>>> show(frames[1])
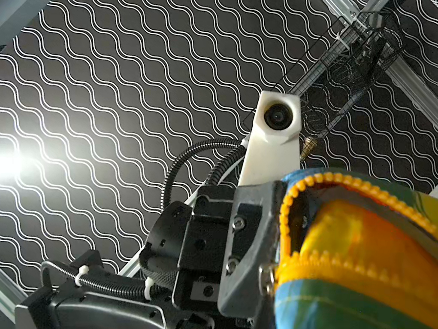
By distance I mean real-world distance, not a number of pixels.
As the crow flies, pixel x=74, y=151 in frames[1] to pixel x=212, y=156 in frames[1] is 32.2 centimetres.
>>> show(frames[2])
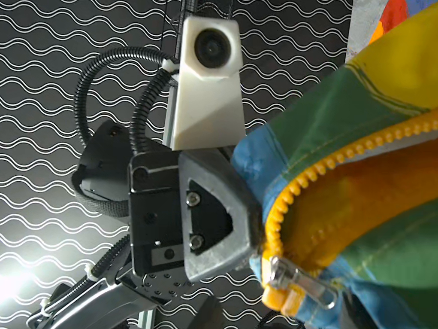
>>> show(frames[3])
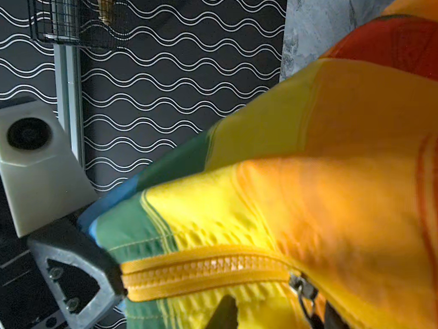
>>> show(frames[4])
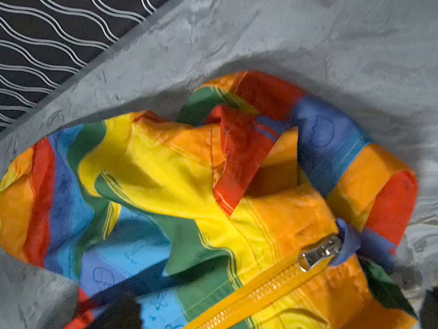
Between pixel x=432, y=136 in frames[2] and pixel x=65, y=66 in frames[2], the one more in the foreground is pixel x=432, y=136 in frames[2].
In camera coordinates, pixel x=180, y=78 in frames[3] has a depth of 60.4 centimetres.
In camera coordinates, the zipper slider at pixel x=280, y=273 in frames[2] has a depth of 9.6 centimetres.
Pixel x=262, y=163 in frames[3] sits 9.1 centimetres from the camera.
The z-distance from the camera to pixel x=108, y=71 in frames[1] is 74.5 centimetres.
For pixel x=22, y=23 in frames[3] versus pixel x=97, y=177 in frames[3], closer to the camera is pixel x=22, y=23 in frames[3].
